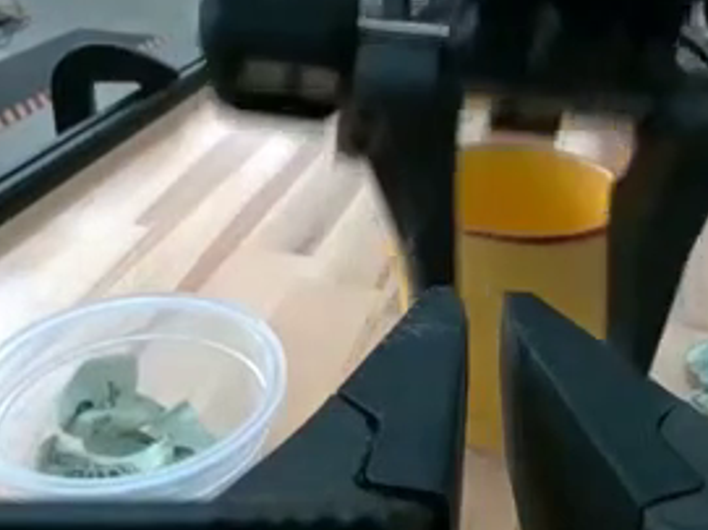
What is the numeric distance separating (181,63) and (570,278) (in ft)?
1.72

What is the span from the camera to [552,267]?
0.27 m

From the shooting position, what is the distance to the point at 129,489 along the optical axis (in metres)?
0.25

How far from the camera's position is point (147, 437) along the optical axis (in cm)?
31.6

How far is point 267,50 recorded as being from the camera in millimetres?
206

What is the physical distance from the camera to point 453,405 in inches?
3.01

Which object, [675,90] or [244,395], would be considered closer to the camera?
[675,90]

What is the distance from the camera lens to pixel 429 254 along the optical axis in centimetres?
21.1

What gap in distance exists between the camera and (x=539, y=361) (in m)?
0.09

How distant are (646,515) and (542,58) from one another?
0.17 meters

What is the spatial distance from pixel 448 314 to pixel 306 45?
0.12 metres

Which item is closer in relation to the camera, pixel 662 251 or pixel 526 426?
pixel 526 426

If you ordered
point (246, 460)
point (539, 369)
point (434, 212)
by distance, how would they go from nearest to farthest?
1. point (539, 369)
2. point (434, 212)
3. point (246, 460)

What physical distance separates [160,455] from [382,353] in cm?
24.3

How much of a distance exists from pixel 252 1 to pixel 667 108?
0.362ft

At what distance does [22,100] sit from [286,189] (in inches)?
111.92

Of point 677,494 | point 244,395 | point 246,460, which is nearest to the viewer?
point 677,494

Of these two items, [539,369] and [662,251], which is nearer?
[539,369]

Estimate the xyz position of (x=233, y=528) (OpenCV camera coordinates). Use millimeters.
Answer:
(-5, 11, 37)

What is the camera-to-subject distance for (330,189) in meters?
0.55

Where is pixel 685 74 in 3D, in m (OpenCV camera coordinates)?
(0.091, -0.052, 0.221)

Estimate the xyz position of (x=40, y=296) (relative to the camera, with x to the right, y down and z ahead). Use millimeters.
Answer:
(-156, 15, 439)

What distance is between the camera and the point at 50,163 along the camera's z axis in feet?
1.81
